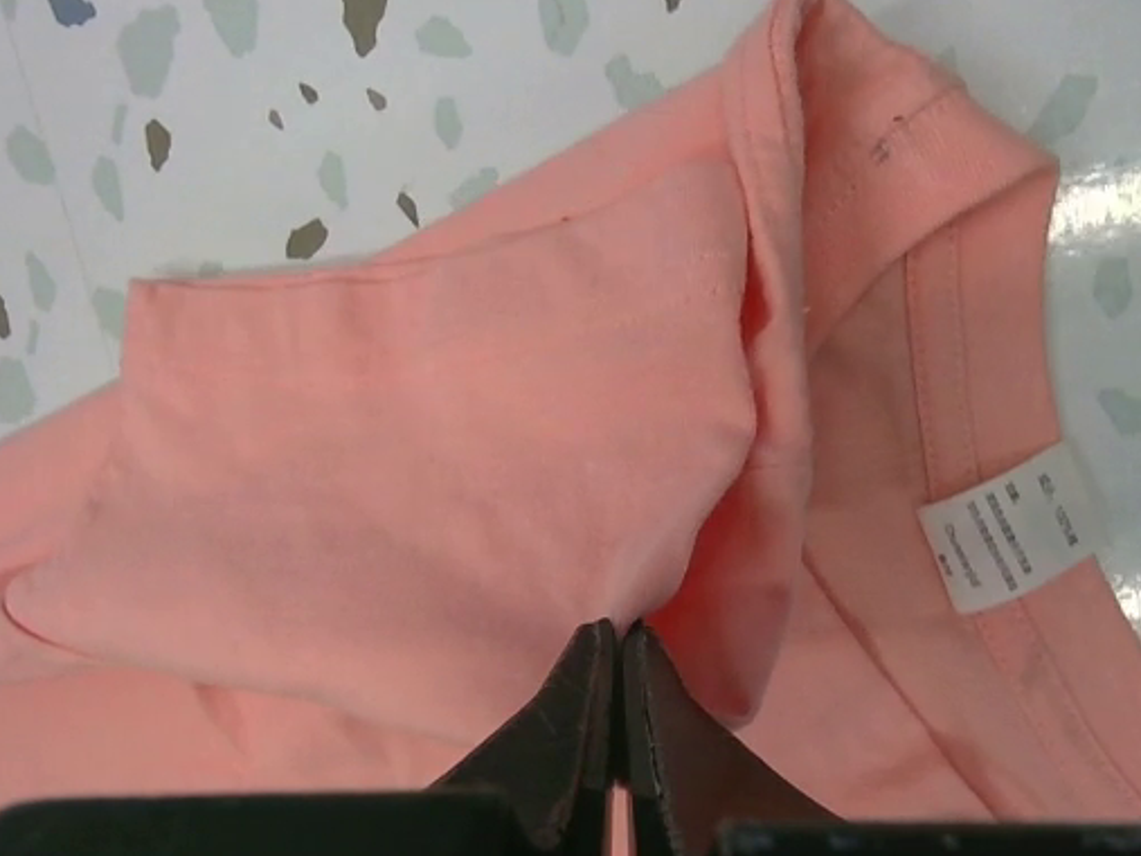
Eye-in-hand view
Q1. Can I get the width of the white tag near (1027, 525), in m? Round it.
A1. around 0.03 metres

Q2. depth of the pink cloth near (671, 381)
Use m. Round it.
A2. around 0.18 metres

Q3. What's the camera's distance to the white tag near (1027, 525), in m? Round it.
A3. around 0.19 metres

